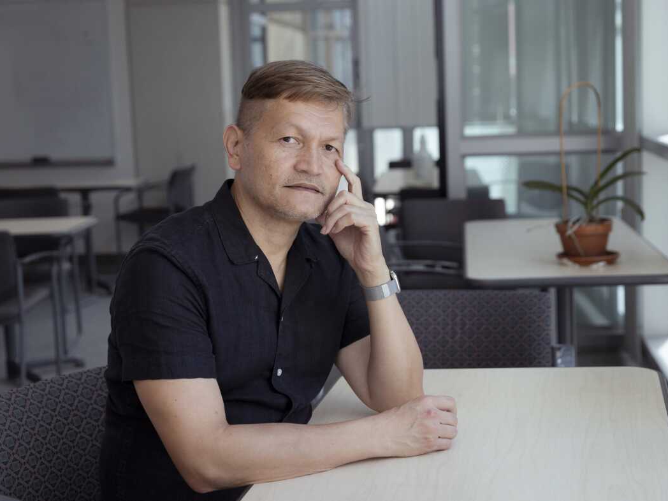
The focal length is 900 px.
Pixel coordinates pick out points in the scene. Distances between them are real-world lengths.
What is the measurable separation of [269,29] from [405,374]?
7922 millimetres

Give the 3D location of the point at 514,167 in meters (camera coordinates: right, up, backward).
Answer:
(0.89, 0.41, -4.46)

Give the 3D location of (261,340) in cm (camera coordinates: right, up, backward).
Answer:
(-12, -15, -148)

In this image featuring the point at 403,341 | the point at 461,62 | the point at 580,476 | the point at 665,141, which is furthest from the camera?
the point at 461,62

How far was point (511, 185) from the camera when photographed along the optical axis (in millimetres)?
4503

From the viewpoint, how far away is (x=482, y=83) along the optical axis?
442 centimetres

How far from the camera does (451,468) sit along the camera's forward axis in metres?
1.29

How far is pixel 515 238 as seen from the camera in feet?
11.6

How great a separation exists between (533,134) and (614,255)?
1564mm

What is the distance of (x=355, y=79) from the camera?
29.2ft

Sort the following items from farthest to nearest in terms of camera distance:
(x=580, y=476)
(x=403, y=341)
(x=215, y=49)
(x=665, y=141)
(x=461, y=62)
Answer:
1. (x=215, y=49)
2. (x=461, y=62)
3. (x=665, y=141)
4. (x=403, y=341)
5. (x=580, y=476)

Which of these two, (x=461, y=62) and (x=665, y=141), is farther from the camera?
(x=461, y=62)

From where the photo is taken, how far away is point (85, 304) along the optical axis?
20.8 ft

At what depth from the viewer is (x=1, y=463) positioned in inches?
53.1

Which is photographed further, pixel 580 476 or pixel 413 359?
pixel 413 359

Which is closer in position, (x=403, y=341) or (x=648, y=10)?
(x=403, y=341)

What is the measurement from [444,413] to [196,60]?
23.9ft

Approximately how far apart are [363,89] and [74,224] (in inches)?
174

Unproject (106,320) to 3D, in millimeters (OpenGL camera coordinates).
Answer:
(-1481, -454, -5872)

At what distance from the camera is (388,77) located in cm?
764

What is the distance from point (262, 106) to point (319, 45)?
25.8 feet

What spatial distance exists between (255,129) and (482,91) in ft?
10.2

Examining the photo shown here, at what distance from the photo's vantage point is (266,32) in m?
9.07
